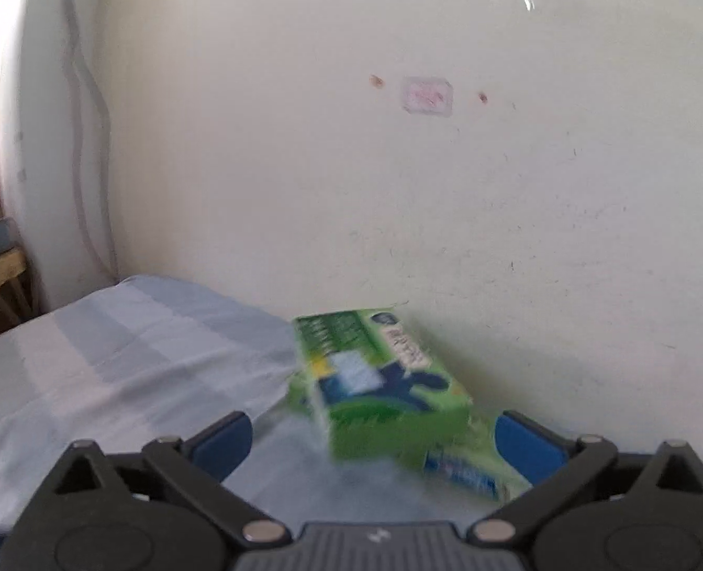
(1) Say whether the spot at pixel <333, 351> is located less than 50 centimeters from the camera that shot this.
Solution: Yes
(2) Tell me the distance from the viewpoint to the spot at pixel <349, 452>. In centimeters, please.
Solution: It's 17 centimeters away.
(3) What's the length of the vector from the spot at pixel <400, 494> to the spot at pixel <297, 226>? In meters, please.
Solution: I get 0.23 meters.
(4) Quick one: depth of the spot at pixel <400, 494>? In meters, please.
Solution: It's 0.19 meters away.
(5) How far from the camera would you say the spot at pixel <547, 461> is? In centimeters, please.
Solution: 9 centimeters.
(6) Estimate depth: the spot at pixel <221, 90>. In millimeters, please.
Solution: Around 341 millimeters.
